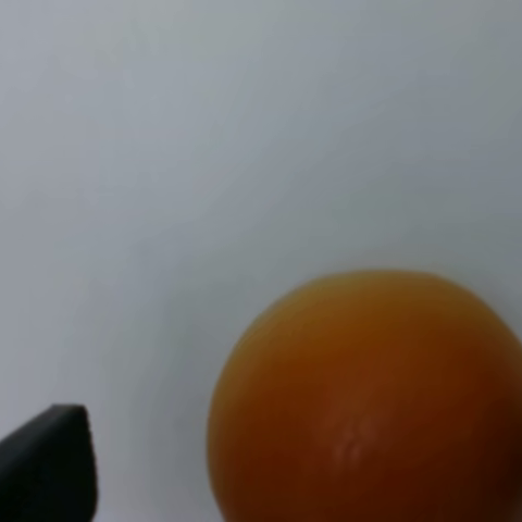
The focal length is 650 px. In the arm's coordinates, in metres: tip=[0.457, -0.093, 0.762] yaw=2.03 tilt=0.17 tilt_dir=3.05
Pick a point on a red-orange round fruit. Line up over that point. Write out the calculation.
Red-orange round fruit: at (355, 429)
Spot straight below the gripper: (355, 433)
Error right in the picture ≈ -0.002 m
Error up in the picture ≈ 0.008 m
Picture right, in the arm's axes = (cos(yaw), sin(yaw)) = (cos(2.03), sin(2.03)) = (-0.443, 0.896)
Picture up, in the arm's axes = (-sin(yaw), cos(yaw)) = (-0.896, -0.443)
Move = error right · picture right + error up · picture up = -0.002 · (-0.443, 0.896) + 0.008 · (-0.896, -0.443) = (-0.006, -0.005) m
New position = tip + move = (0.457, -0.093) + (-0.006, -0.005) = (0.451, -0.098) m
Length of the move = √((-0.006)² + (-0.005)²) = 0.008 m
Already lined up (within 0.02 m)? 0.008 < 0.02, so yes
